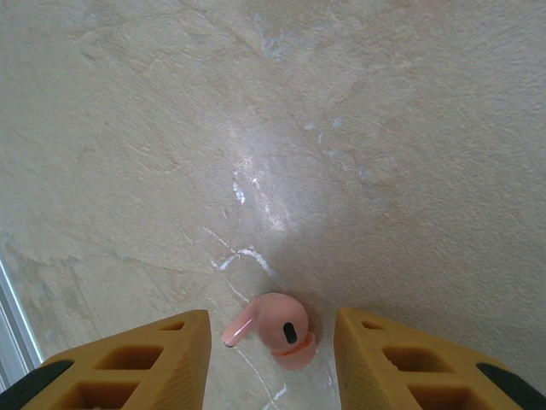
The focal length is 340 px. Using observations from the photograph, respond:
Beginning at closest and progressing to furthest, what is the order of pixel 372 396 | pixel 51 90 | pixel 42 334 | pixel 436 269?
pixel 372 396 → pixel 436 269 → pixel 51 90 → pixel 42 334

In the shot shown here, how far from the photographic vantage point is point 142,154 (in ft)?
0.41

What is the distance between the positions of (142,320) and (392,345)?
0.10m

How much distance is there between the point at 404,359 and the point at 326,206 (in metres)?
0.04

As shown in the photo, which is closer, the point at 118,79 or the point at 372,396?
the point at 372,396

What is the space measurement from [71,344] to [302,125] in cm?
14.9

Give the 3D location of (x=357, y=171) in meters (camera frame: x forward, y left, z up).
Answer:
(0.091, -0.023, 0.009)

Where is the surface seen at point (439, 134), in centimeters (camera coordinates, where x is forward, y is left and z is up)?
(8.2, -4.1, 1.7)

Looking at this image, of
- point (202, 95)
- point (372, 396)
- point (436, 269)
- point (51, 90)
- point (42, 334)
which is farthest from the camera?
point (42, 334)

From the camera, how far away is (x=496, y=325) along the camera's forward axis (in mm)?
81

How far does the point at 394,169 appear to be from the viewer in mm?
87

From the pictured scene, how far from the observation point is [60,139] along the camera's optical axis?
14.3cm

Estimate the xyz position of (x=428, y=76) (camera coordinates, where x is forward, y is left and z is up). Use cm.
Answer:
(8.1, -3.8, 3.1)

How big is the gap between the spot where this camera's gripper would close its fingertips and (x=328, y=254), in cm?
2.5

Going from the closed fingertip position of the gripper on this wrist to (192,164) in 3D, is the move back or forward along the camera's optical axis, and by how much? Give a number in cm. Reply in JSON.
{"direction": "forward", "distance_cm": 2.1}

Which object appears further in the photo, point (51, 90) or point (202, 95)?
point (51, 90)

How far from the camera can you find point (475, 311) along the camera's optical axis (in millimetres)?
83

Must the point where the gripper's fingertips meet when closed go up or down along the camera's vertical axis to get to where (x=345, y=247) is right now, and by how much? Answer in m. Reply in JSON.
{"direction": "up", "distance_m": 0.021}

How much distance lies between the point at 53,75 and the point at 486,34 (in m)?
0.16

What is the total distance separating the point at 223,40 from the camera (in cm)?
10.4

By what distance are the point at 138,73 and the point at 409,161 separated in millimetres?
97

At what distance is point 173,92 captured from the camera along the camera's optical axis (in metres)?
0.12

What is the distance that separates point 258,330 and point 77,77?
4.76 inches

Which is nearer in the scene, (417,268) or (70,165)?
(417,268)

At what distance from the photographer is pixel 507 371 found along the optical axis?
0.201 ft

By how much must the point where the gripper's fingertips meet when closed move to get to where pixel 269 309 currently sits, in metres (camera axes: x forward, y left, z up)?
(0.002, 0.001, 0.003)

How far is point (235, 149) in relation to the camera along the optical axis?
0.350 ft
